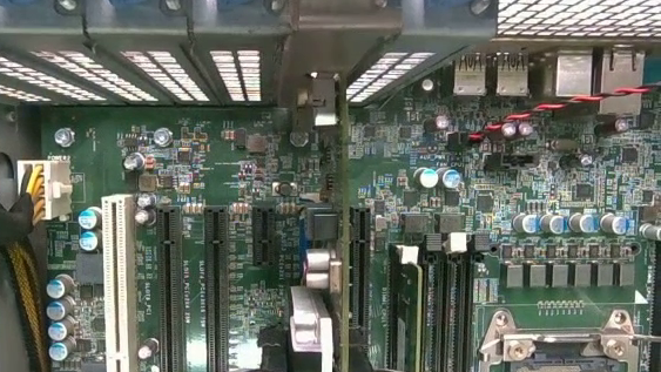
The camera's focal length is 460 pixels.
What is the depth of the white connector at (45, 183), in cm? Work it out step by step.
Actual span ≈ 2.3 cm
Endpoints: (45, 160), (45, 218)
Apparent span = 218 − 160 = 58 px
Distance from the camera = focal length × actual span ÷ apparent span = 460 × 2.3 ÷ 58 = 18.2 cm
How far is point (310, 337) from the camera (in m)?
0.124
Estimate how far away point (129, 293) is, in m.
0.195
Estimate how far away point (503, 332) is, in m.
0.211
